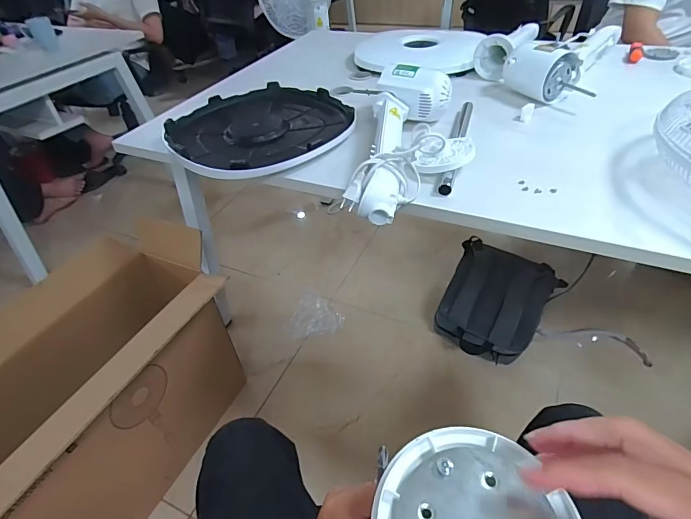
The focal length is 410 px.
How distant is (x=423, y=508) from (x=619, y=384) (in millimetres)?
1383

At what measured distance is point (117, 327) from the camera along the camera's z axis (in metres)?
1.09

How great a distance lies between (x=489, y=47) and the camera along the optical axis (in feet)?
3.64

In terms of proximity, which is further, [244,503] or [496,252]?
[496,252]

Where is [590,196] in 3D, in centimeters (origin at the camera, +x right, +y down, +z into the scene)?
(41.0, -10.5, 68.7)

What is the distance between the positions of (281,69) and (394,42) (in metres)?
0.38

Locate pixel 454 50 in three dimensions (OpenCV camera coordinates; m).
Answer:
(0.339, -0.647, 1.272)

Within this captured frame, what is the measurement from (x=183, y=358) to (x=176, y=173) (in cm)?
54.0

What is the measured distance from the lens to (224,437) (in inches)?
23.48

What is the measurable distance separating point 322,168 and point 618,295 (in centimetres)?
154.2

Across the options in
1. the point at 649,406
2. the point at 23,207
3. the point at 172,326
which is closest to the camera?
the point at 172,326

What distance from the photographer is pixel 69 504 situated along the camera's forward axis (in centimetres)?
91.3

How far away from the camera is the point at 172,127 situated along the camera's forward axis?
96.2 centimetres

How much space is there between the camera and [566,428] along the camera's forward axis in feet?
0.73

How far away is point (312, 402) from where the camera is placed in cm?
138.3

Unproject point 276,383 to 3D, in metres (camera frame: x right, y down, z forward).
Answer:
(-0.231, 0.414, 1.375)

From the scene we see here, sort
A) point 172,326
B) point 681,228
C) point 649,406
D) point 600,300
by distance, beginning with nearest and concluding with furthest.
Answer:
point 681,228 → point 172,326 → point 649,406 → point 600,300

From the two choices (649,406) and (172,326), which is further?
(649,406)

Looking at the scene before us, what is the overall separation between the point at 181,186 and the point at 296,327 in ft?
2.17

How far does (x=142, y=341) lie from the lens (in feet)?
2.77

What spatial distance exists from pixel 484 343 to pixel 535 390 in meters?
0.24

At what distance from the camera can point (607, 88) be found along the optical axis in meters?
1.07
